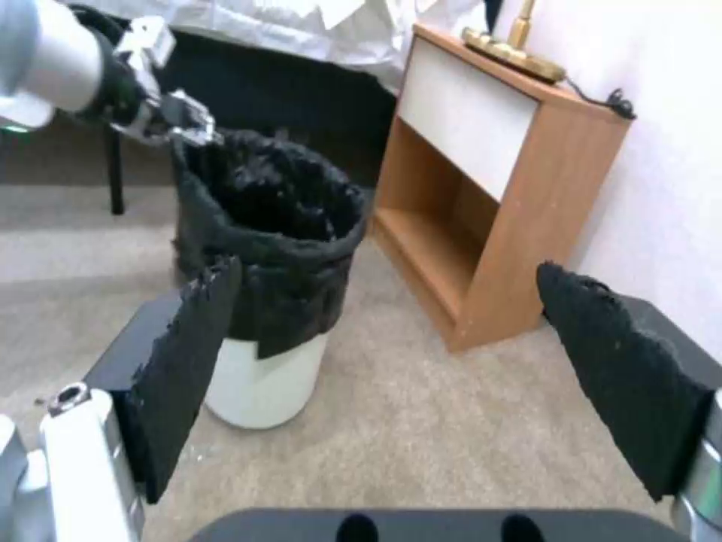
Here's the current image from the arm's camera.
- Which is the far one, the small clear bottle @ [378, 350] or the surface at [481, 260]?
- can't see any small clear bottle
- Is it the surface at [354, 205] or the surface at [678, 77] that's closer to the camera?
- the surface at [354, 205]
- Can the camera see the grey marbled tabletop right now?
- nope
